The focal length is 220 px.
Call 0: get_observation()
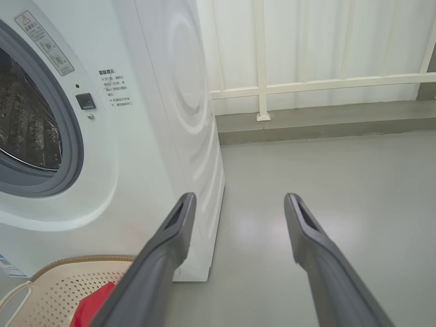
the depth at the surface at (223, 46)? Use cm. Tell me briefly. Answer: About 120.7 centimeters from the camera.
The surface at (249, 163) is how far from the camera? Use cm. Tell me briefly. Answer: Roughly 104.4 centimeters from the viewpoint.
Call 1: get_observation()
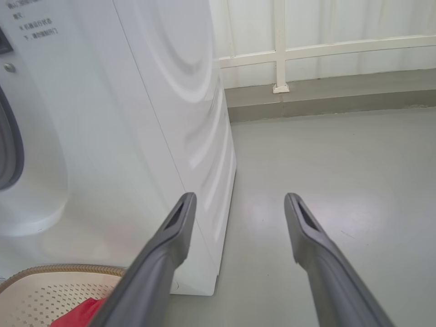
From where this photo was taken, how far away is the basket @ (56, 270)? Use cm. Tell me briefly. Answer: Depth: 39.9 centimeters.
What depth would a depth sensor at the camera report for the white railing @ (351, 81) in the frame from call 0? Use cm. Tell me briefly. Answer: Around 112.8 centimeters.
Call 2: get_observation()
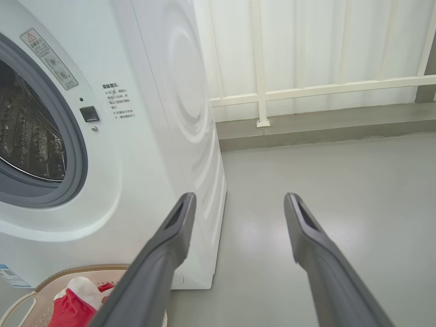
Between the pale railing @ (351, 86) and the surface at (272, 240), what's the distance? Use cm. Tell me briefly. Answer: Straight line: 95.3 centimeters.
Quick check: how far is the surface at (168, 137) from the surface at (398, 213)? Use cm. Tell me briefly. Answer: About 74.1 centimeters, straight-line.
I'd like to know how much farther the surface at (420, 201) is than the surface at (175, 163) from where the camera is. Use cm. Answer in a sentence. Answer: The surface at (420, 201) is farther by 28.5 centimeters.
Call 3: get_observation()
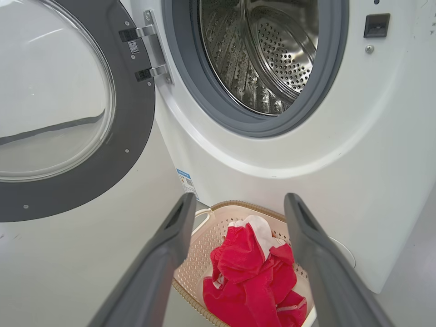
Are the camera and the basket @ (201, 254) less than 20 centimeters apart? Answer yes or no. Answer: no
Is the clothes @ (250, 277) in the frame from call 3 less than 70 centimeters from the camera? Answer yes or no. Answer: yes
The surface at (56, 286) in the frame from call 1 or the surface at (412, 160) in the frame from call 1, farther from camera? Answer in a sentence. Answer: That would be the surface at (412, 160) in the frame from call 1.
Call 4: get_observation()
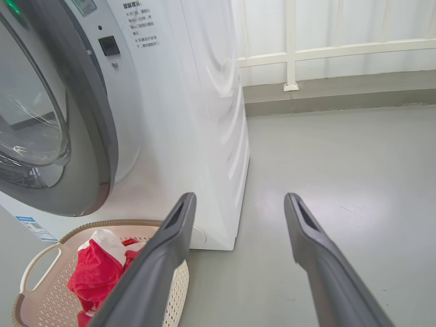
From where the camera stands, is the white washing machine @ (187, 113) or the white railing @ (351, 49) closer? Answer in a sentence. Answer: It looks like the white washing machine is nearer.
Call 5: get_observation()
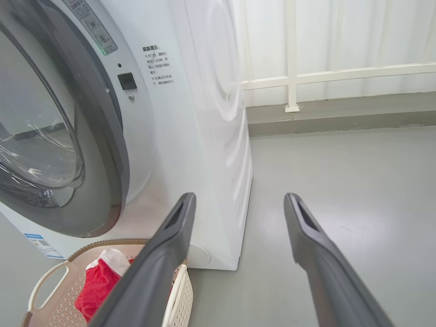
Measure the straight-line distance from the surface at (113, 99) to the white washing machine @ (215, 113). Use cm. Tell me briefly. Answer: approx 16.4 centimeters
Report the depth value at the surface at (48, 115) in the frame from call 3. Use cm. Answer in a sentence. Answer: That's 42.6 centimeters.
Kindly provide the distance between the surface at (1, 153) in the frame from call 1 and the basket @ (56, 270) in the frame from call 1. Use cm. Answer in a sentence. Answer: That's roughly 23.9 centimeters.
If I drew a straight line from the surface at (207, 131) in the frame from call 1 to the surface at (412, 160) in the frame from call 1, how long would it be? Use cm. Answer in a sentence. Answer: That's roughly 65.5 centimeters.
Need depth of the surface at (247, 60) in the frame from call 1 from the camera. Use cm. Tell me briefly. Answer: Around 106.6 centimeters.
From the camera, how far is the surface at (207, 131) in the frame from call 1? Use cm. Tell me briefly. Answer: 44.8 centimeters, roughly.
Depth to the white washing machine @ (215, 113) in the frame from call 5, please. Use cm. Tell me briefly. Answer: 41.0 centimeters.
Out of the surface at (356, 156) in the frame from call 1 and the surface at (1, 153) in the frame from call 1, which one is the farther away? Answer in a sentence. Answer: The surface at (356, 156) in the frame from call 1 is deeper.
